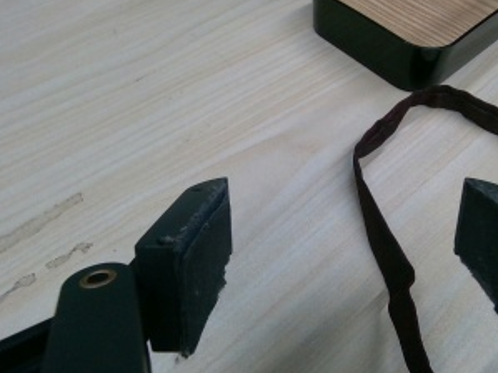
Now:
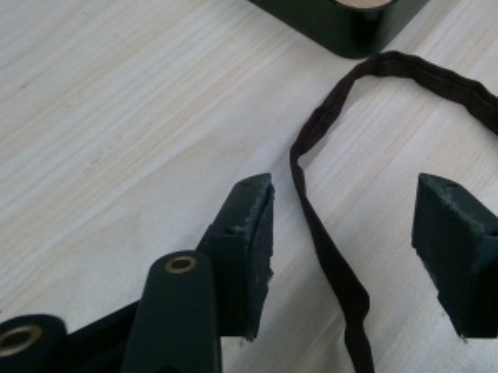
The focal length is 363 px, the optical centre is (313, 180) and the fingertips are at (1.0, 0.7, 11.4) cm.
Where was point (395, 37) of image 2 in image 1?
[448, 78]
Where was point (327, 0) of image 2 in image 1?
[396, 39]
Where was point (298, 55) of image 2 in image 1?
[363, 84]
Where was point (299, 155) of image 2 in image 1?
[359, 157]
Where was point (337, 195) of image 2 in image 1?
[388, 193]
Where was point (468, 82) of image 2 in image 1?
out of view
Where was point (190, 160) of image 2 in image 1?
[265, 150]
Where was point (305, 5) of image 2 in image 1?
[374, 45]
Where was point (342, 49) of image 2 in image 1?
[400, 82]
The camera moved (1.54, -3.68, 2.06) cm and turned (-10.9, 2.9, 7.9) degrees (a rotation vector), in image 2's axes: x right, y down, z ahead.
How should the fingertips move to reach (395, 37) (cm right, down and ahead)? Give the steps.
Same point in image 1: (448, 78)
Lens distortion: small
Without the rotation = (448, 78) rotated by (10.9, -2.9, -7.9) degrees = (416, -17)
Parallax in y = -17 − 37 = -54 px
Pixels from centre = -17 − 180 = -197 px
Depth = (focal length × move down − pixels from centre × move ahead) ÷ parallax = (363 × (-3.68) − (-197) × 2.06) ÷ (-54) = (-1335.84 − (-405.82)) ÷ (-54) = -930.02 ÷ (-54) = 17.2 cm
Right of the camera = (x − centre x) × depth ÷ focal length = (395 − 313) × 17.2 ÷ 363 = 3.9 cm
Down from the camera = (y − centre y) × depth ÷ focal length = (37 − 180) × 17.2 ÷ 363 = -6.8 cm
From the fingertips = (right, down, depth) − fingertips = (3.9, -6.8, 17.2) − (1.0, 0.7, 11.4) = (2.9, -7.5, 5.8) cm
If I closed now, would that point be between the fingertips? no
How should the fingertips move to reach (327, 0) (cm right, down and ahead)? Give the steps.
Same point in image 1: (396, 39)
Lens distortion: small
Without the rotation = (396, 39) rotated by (10.9, -2.9, -7.9) degrees = (357, -56)
Parallax in y = -56 − 0 = -56 px
Pixels from centre = -56 − 180 = -236 px
Depth = (focal length × move down − pixels from centre × move ahead) ÷ parallax = (363 × (-3.68) − (-236) × 2.06) ÷ (-56) = (-1335.84 − (-486.16)) ÷ (-56) = -849.68 ÷ (-56) = 15.2 cm
Right of the camera = (x − centre x) × depth ÷ focal length = (327 − 313) × 15.2 ÷ 363 = 0.6 cm
Down from the camera = (y − centre y) × depth ÷ focal length = (0 − 180) × 15.2 ÷ 363 = -7.5 cm
From the fingertips = (right, down, depth) − fingertips = (0.6, -7.5, 15.2) − (1.0, 0.7, 11.4) = (-0.4, -8.2, 3.8) cm
If I closed now, would that point be between the fingertips? no
